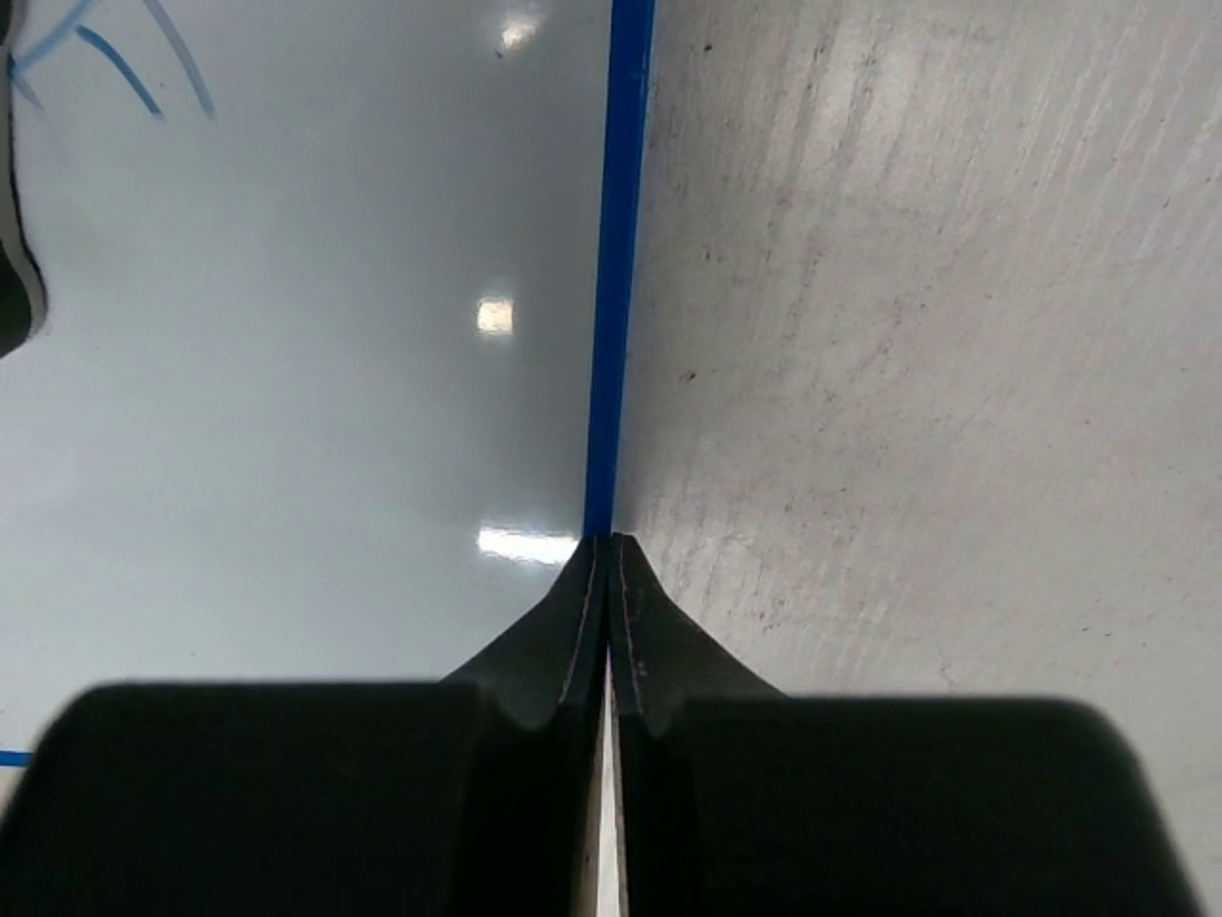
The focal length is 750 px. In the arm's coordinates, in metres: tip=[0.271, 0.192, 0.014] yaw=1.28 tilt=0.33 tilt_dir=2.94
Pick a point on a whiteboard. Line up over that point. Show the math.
Whiteboard: pixel (294, 405)
Spot straight below the gripper: (607, 536)
Gap right in the picture ≈ -0.058 m
Gap up in the picture ≈ 0.031 m
Picture right, in the arm's axes = (cos(yaw), sin(yaw)) = (cos(1.28), sin(1.28)) = (0.287, 0.958)
Picture up, in the arm's axes = (-sin(yaw), cos(yaw)) = (-0.958, 0.287)
Move = gap right × picture right + gap up × picture up = -0.058 × (0.287, 0.958) + 0.031 × (-0.958, 0.287) = (-0.046, -0.047) m
Goal = tip + move = (0.271, 0.192) + (-0.046, -0.047) = (0.225, 0.145) m
Length of the move = √((-0.046)² + (-0.047)²) = 0.066 m
Lined up already (within 0.02 m)? 0.066 ≥ 0.02, so no
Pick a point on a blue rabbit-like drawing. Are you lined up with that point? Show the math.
Blue rabbit-like drawing: pixel (41, 46)
Spot straight below the gripper: (607, 536)
Gap right in the picture ≈ -0.081 m
Gap up in the picture ≈ 0.090 m
Picture right, in the arm's axes = (cos(yaw), sin(yaw)) = (cos(1.28), sin(1.28)) = (0.287, 0.958)
Picture up, in the arm's axes = (-sin(yaw), cos(yaw)) = (-0.958, 0.287)
Move = gap right × picture right + gap up × picture up = -0.081 × (0.287, 0.958) + 0.090 × (-0.958, 0.287) = (-0.109, -0.052) m
Goal = tip + move = (0.271, 0.192) + (-0.109, -0.052) = (0.162, 0.140) m
Length of the move = √((-0.109)² + (-0.052)²) = 0.121 m
Lined up (within 0.02 m)? 0.121 ≥ 0.02, so no
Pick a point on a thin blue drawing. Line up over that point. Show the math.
Thin blue drawing: pixel (90, 37)
Spot straight below the gripper: (607, 536)
Gap right in the picture ≈ -0.073 m
Gap up in the picture ≈ 0.091 m
Picture right, in the arm's axes = (cos(yaw), sin(yaw)) = (cos(1.28), sin(1.28)) = (0.287, 0.958)
Picture up, in the arm's axes = (-sin(yaw), cos(yaw)) = (-0.958, 0.287)
Move = gap right × picture right + gap up × picture up = -0.073 × (0.287, 0.958) + 0.091 × (-0.958, 0.287) = (-0.108, -0.044) m
Goal = tip + move = (0.271, 0.192) + (-0.108, -0.044) = (0.163, 0.148) m
Length of the move = √((-0.108)² + (-0.044)²) = 0.117 m
Lined up already (within 0.02 m)? 0.117 ≥ 0.02, so no
